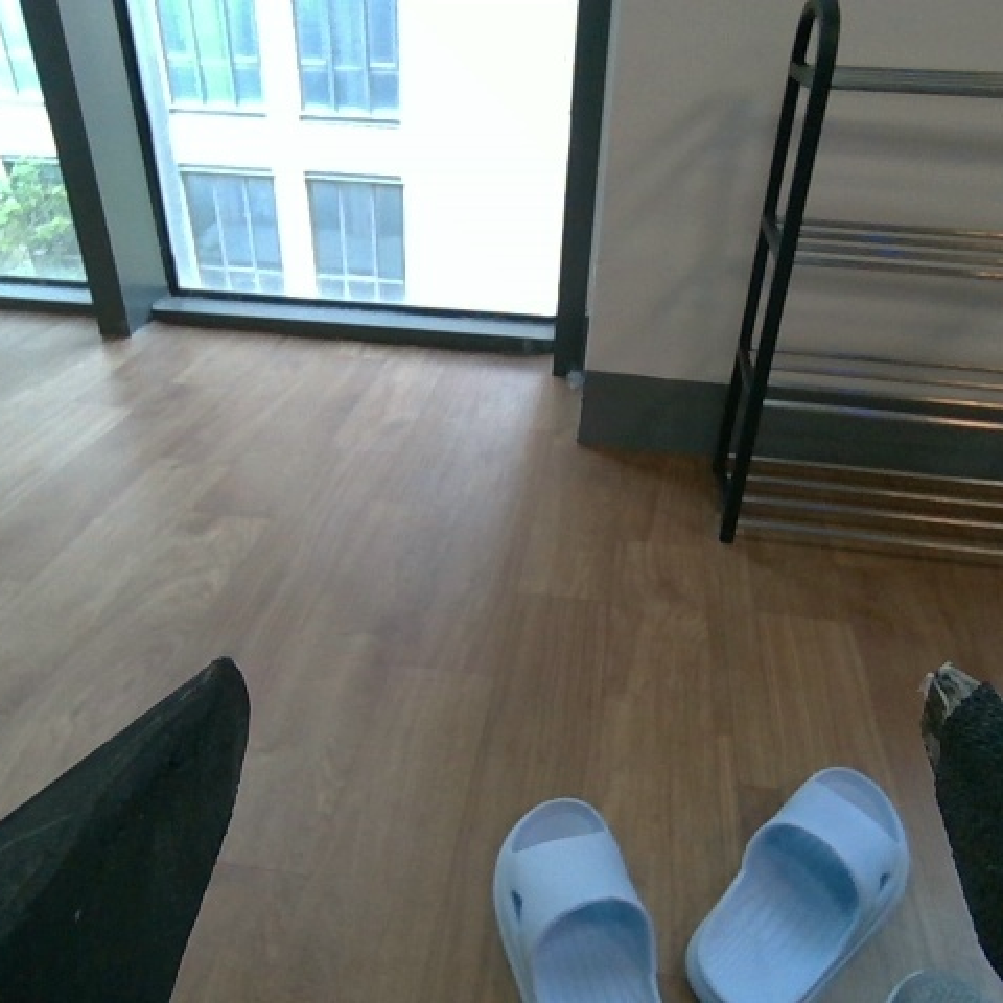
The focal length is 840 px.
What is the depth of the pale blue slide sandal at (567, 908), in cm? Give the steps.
Physical span ≈ 9.8 cm
Endpoints: (498, 922), (635, 895)
Span in pixels = √((635 − 498)² + (922 − 895)²) = 140 px
Distance = focal length × physical span / span in pixels = 840 × 9.8 / 140 = 58.8 cm
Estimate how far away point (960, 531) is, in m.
1.058
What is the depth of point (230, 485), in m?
1.131
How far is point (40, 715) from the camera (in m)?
0.776
